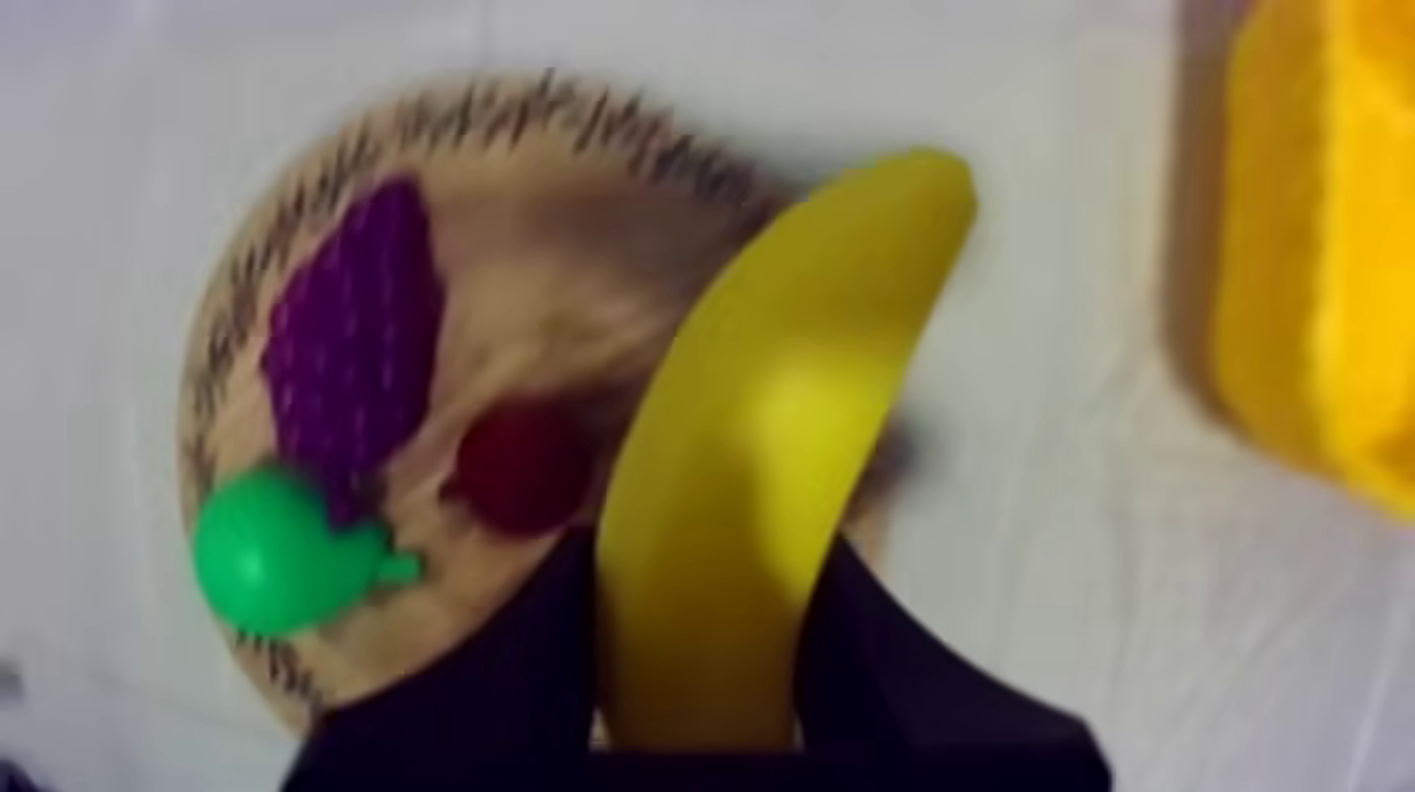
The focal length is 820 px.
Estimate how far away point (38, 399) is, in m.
0.322
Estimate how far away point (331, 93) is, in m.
0.302
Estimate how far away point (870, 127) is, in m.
0.293
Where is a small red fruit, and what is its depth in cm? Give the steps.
Position in the image: (523, 470)
Edge pixels: (498, 530), (549, 403)
Apparent span = sqrt((549 - 498)**2 + (530 - 403)**2) = 137 px
Physical span ~ 4.8 cm
Depth = focal length * physical span / apparent span = 820 * 4.8 / 137 = 28.7 cm
